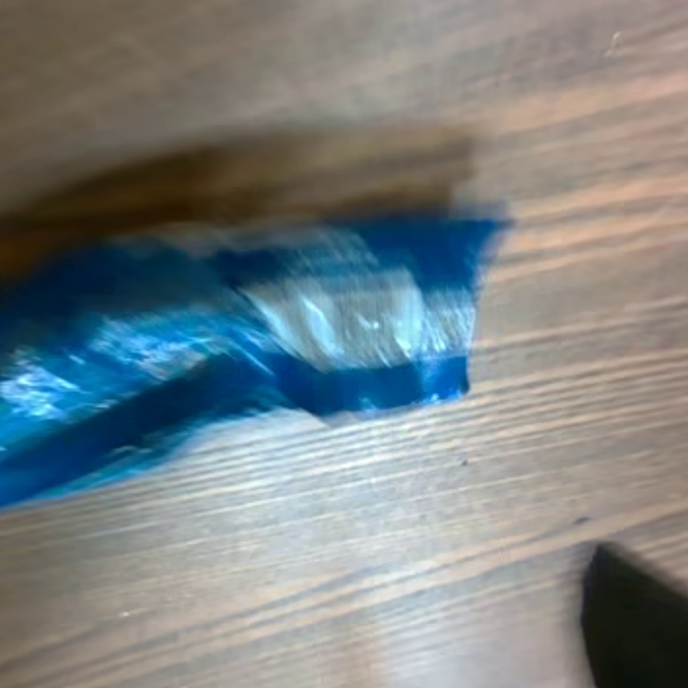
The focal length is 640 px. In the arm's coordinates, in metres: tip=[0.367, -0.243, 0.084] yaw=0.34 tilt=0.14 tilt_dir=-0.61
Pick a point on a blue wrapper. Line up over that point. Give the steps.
Blue wrapper: at (174, 332)
Spot straight below the gripper: (228, 376)
Offset right in the image ≈ -0.012 m
Offset up in the image ≈ 0.011 m
Image right, in the arm's axes = (cos(yaw), sin(yaw)) = (cos(0.34), sin(0.34)) = (0.943, 0.333)
Image up, in the arm's axes = (-sin(yaw), cos(yaw)) = (-0.333, 0.943)
Move = offset right × image right + offset up × image up = -0.012 × (0.943, 0.333) + 0.011 × (-0.333, 0.943) = (-0.015, 0.006) m
Goal = tip + move = (0.367, -0.243) + (-0.015, 0.006) = (0.352, -0.237) m
Distance to move = √((-0.015)² + 0.006²) = 0.016 m
Lined up to begin with (within 0.02 m)? 0.016 < 0.02, so yes
